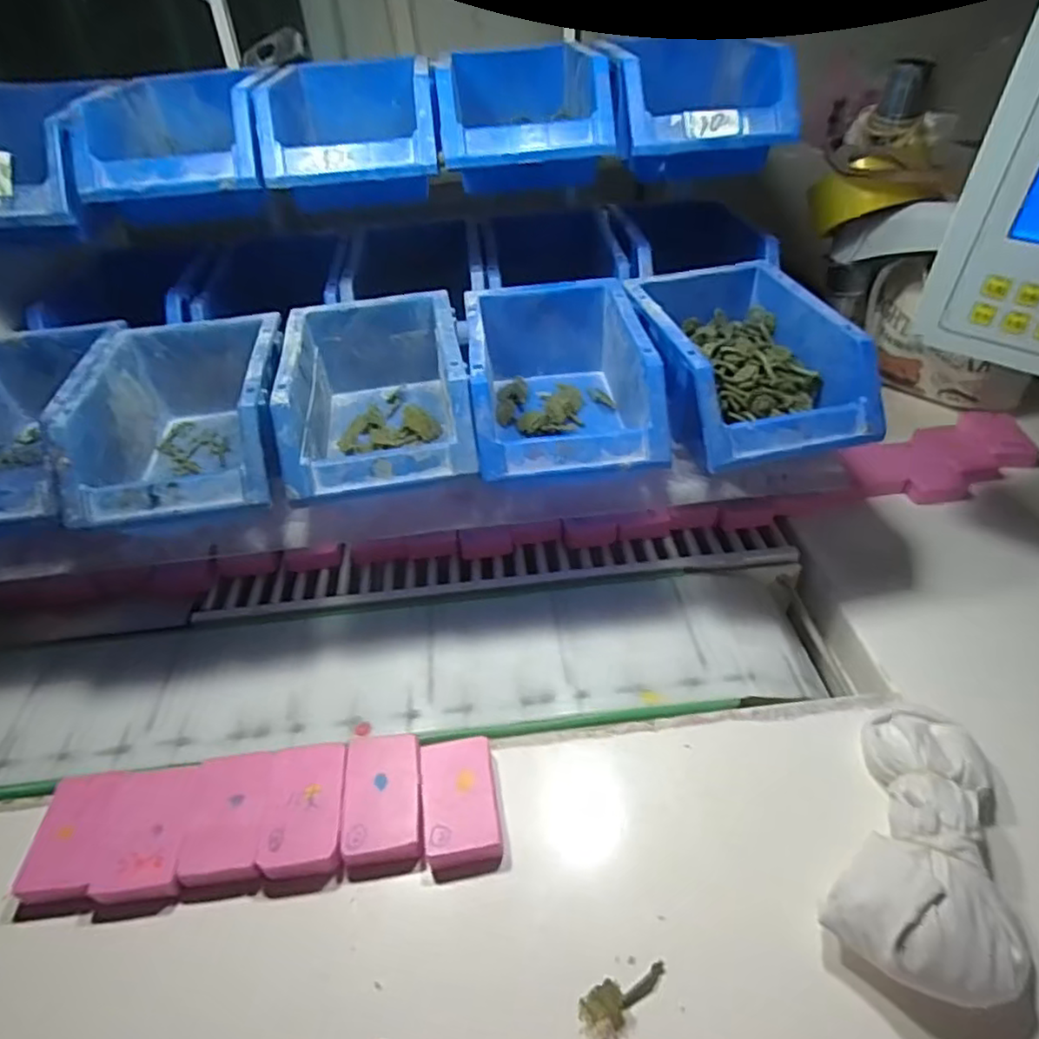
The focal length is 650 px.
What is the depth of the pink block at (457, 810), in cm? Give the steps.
Edges: (451, 741), (468, 877)
True size ≈ 8.1 cm
Apparent size = √((468 − 451)² + (877 − 741)²) = 137 px
Depth = focal length × true size / apparent size = 650 × 8.1 / 137 = 38.4 cm
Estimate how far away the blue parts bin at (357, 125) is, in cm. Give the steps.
Edges: (256, 132), (435, 132)
True size ≈ 14.1 cm
Apparent size = 435 − 256 = 179 px
Depth = focal length × true size / apparent size = 650 × 14.1 / 179 = 51.2 cm
